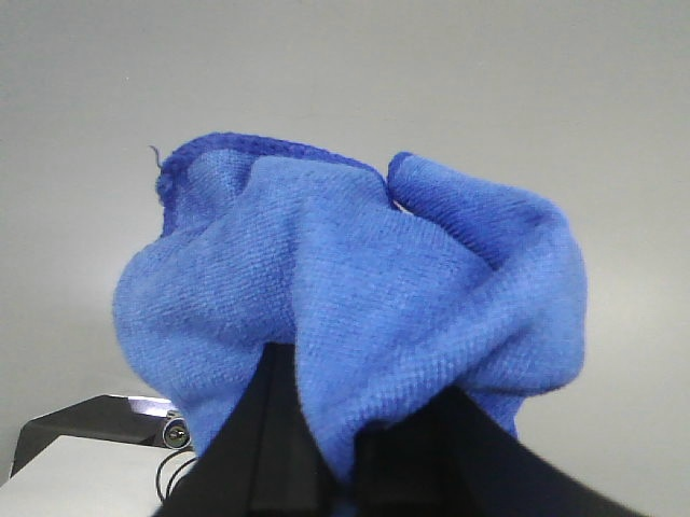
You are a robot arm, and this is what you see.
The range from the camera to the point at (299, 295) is 0.11 m.
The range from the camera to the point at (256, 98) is 1.21 m.
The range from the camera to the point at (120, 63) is 1.24 m.
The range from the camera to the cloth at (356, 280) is 0.11 m.
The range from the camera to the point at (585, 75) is 1.23 m.
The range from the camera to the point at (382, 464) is 0.09 m.
